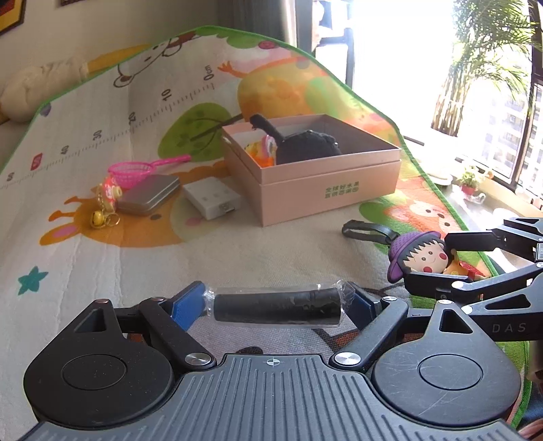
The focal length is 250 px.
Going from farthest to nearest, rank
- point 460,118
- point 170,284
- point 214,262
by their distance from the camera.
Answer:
point 460,118, point 214,262, point 170,284

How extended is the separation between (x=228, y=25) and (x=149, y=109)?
77.6 centimetres

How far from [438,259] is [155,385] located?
217 mm

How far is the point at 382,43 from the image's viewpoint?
194.3cm

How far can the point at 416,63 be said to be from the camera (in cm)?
173.2

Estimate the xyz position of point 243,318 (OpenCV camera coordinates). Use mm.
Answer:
(-15, 51, 129)

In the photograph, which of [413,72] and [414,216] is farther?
[413,72]

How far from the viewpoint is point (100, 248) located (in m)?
0.238

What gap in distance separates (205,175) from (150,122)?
228 mm

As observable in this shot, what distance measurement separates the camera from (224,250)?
9.64 inches

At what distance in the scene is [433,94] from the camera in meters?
1.533

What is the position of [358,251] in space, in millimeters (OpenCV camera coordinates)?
(88, 28, 245)

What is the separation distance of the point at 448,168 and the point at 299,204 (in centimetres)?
194.1

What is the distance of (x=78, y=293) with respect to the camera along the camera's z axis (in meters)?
0.181

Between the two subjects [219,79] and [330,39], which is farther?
[330,39]

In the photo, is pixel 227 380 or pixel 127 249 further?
pixel 127 249

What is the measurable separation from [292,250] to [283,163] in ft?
0.423

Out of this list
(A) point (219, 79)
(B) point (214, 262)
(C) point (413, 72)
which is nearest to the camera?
(B) point (214, 262)

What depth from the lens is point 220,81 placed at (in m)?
0.468

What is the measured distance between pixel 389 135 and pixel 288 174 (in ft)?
1.208

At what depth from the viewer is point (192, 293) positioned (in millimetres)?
124

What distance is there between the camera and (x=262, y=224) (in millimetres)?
276

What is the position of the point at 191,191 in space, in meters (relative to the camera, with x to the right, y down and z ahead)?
(-0.102, -0.041, 0.310)
